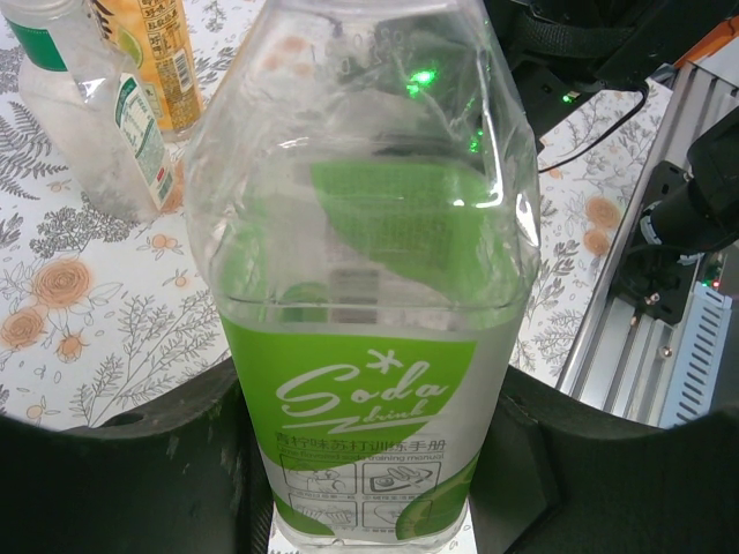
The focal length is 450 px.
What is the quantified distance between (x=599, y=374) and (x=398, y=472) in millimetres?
369

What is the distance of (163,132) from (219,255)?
1.299 feet

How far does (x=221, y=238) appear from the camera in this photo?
0.070 m

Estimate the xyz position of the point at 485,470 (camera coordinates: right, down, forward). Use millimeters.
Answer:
(25, 41, 95)

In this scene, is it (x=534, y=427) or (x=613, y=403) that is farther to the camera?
(x=613, y=403)

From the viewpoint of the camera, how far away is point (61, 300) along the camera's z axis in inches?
13.63

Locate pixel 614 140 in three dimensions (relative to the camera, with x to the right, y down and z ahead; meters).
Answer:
(0.293, -0.162, 0.526)

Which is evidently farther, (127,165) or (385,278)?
(127,165)

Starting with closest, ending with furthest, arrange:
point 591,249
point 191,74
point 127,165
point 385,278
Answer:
point 385,278 → point 127,165 → point 191,74 → point 591,249

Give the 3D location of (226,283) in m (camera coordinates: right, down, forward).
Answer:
(-0.022, 0.001, 0.070)

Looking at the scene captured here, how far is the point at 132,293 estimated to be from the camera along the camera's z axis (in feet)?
1.172

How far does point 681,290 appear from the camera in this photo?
0.436 meters

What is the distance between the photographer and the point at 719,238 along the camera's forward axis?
0.408 m

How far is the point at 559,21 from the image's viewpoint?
20.9 centimetres

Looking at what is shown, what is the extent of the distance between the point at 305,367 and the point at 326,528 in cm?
5.7

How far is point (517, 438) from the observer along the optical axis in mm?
75

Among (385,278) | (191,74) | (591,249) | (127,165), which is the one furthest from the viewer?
(591,249)

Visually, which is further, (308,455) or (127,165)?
(127,165)

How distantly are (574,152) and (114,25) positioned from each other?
0.455 m

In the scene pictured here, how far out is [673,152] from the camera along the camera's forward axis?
0.534 metres

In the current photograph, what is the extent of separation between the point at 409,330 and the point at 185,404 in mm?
44

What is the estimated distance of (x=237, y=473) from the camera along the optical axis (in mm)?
90
